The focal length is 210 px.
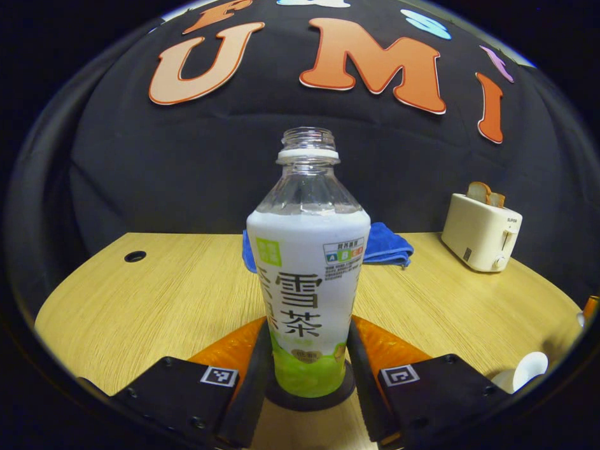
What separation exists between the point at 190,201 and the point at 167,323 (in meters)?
0.374

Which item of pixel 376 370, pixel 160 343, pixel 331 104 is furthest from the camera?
pixel 331 104

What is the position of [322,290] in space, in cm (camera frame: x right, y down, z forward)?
(1.0, 3.1, 8.1)

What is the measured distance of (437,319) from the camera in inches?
8.48

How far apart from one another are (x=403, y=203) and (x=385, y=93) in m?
0.339

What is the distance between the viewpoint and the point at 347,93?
0.383 meters

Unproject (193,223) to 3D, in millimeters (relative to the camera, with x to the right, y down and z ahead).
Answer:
(-300, -7, 516)

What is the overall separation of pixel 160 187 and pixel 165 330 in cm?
42.9

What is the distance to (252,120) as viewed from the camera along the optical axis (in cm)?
40.6

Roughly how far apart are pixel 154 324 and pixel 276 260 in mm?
259

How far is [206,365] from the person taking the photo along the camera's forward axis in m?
0.067

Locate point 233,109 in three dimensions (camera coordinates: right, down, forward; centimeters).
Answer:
(-15.5, -30.5, 38.3)

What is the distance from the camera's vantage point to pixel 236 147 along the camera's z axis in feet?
1.417

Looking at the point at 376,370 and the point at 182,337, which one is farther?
the point at 182,337

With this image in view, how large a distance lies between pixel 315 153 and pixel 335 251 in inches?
1.97

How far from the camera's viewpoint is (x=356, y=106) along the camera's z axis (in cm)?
40.0

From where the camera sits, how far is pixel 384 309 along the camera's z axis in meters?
0.252

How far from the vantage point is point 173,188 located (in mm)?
458

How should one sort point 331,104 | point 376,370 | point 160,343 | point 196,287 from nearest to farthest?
point 376,370
point 160,343
point 196,287
point 331,104

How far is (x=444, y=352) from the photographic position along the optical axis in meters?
0.152

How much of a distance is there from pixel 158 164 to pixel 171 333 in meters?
0.460

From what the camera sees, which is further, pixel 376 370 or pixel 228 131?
pixel 228 131
